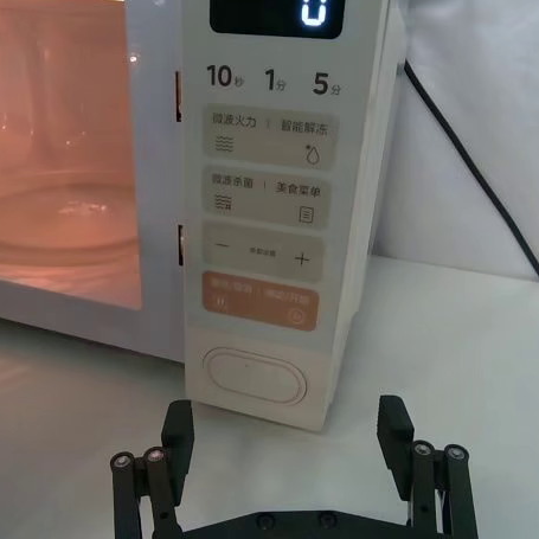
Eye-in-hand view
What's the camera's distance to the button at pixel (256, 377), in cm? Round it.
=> 25 cm.
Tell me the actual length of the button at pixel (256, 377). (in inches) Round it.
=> 2 in.
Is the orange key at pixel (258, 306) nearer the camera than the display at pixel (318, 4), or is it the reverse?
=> The display.
